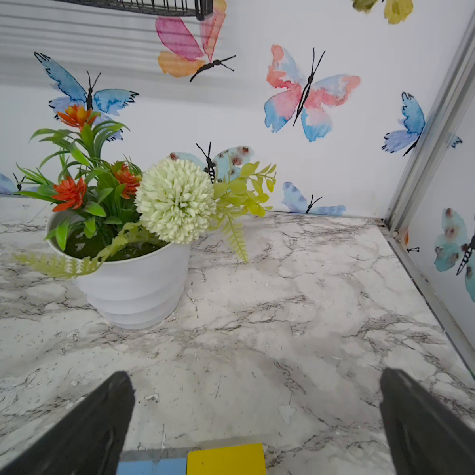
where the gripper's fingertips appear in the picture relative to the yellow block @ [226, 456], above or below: Above.
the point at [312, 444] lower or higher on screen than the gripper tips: Lower.
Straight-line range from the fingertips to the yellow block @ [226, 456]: 16.0 centimetres.
